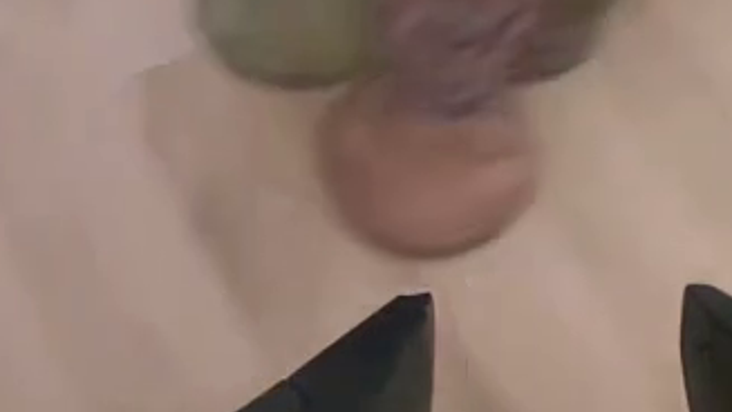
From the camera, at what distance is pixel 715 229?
216 millimetres

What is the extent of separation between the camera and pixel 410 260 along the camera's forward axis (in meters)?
0.216

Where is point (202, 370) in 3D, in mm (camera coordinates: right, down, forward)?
(-42, 44, 207)

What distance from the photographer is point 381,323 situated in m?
0.091

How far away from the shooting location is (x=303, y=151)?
0.231 m

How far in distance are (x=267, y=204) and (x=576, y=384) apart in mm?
104

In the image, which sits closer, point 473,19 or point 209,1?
point 473,19

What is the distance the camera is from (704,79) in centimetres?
23.7

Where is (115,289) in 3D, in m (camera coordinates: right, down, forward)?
(-0.067, 0.023, 0.216)

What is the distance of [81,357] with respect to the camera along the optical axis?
0.688 feet

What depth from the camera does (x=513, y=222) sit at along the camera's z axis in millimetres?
219

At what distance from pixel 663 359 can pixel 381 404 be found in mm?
158

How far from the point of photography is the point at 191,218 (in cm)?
22.4

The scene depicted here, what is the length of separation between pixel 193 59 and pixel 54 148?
4.8 centimetres

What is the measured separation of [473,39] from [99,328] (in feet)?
0.416

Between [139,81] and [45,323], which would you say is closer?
[45,323]

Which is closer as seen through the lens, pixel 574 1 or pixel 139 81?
pixel 574 1
